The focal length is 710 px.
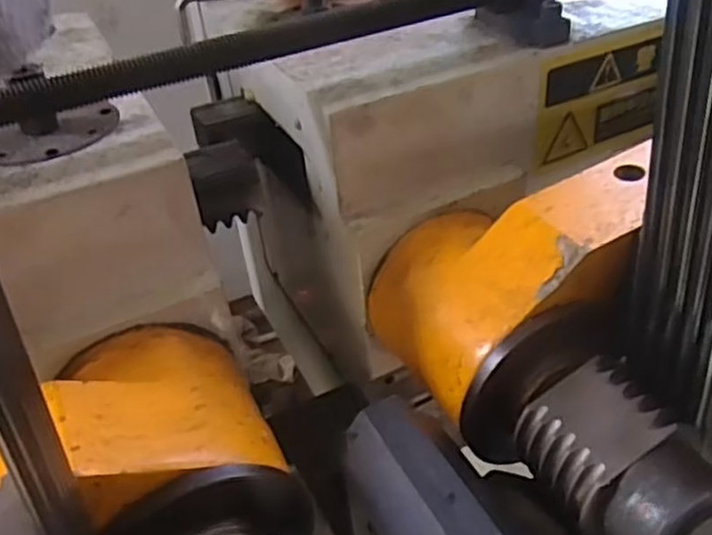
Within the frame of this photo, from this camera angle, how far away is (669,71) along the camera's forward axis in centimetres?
31.3

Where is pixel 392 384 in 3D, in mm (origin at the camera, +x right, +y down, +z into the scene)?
(33, 102, 625)

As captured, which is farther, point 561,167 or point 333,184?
point 561,167

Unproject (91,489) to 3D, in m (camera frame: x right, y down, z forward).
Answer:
(-0.121, 0.102, 0.338)

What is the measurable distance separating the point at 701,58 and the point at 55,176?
1.156 ft

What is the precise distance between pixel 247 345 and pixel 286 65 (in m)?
0.909

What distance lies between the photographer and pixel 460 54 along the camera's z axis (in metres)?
0.528

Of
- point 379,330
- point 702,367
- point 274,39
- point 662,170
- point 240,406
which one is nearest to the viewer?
point 662,170

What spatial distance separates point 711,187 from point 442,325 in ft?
0.635

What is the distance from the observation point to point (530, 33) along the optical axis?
0.533m

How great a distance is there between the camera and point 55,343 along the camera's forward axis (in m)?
0.435

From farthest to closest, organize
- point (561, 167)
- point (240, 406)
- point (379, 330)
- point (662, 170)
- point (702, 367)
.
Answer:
point (561, 167), point (379, 330), point (240, 406), point (702, 367), point (662, 170)

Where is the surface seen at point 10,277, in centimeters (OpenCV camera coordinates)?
(-19.4, 0.5, 41.4)

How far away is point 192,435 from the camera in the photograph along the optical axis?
0.379m

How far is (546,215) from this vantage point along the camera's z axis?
459 millimetres

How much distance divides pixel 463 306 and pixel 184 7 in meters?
0.422

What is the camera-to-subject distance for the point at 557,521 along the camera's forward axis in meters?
0.415

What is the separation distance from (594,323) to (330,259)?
0.225 m

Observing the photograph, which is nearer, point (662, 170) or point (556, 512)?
point (662, 170)

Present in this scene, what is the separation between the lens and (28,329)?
0.425m

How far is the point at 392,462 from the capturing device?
1.289ft

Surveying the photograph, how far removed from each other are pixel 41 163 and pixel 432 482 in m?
0.299

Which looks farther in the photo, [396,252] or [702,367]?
[396,252]
